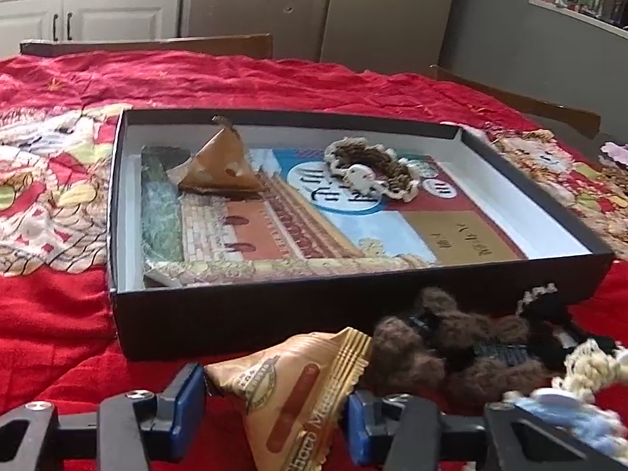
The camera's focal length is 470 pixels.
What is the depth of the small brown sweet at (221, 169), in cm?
31.6
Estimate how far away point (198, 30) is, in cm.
131.0
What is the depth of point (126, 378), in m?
0.188
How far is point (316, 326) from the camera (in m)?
0.210
